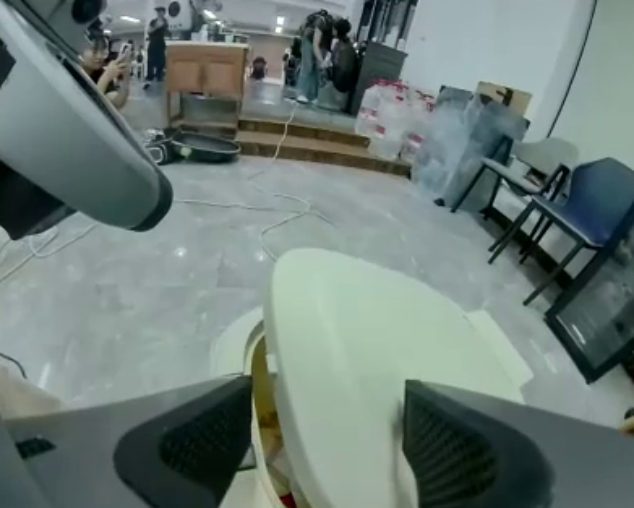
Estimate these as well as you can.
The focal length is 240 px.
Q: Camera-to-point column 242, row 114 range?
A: It's roughly 193 centimetres from the lens.
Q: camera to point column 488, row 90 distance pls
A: I'd say 155 centimetres.
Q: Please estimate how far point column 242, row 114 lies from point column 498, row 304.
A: That's roughly 227 centimetres.
